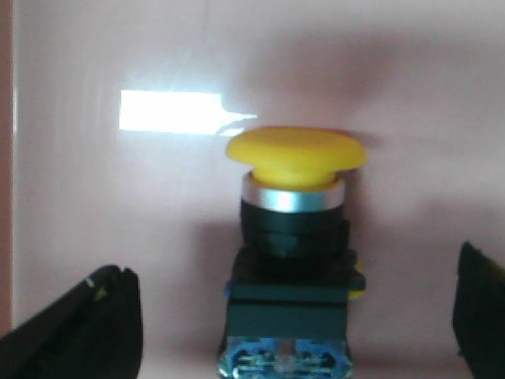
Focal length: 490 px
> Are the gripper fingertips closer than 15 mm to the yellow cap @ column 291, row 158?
no
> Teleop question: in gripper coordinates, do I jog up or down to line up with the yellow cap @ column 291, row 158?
up
